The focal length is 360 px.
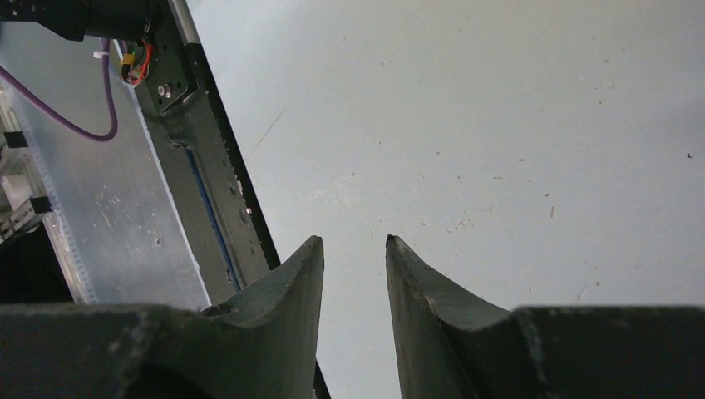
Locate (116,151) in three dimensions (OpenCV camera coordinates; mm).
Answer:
(-317, -65, 471)

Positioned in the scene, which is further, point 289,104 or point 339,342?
point 339,342

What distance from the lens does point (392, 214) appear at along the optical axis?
27.3 centimetres

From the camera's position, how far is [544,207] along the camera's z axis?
0.22 metres

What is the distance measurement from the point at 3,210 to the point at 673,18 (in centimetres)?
104.6

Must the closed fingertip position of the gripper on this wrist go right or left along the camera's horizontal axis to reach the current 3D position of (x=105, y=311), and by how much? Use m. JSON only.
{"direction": "left", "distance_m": 0.024}

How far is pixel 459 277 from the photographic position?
25.6 centimetres

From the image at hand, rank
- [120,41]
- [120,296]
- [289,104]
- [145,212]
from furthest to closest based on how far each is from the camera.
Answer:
1. [120,296]
2. [145,212]
3. [120,41]
4. [289,104]

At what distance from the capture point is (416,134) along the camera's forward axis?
24.9 centimetres

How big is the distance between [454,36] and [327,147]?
12.4 cm

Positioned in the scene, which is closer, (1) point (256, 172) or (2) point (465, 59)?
(2) point (465, 59)

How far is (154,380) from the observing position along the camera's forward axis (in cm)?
3.1

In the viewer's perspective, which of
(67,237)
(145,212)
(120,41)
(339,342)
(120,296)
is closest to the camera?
(339,342)

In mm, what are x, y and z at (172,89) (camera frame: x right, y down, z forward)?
(-187, -114, 363)

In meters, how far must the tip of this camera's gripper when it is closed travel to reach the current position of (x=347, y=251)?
0.16

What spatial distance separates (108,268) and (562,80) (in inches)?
25.62

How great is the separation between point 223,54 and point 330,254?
209 mm

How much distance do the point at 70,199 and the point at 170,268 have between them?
28.3 cm

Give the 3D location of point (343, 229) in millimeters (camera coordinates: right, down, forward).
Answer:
(-10, 24, 301)

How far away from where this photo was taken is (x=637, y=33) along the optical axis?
176mm

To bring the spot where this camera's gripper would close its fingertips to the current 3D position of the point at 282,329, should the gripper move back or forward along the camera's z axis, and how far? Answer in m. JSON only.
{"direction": "back", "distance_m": 0.084}

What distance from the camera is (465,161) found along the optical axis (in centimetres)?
23.5

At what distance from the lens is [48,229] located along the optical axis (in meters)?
0.67

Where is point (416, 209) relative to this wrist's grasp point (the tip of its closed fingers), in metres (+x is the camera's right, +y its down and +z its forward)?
(0.045, -0.011, 0.112)

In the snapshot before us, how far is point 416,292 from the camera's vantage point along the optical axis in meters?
0.09

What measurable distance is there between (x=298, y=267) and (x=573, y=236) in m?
0.18
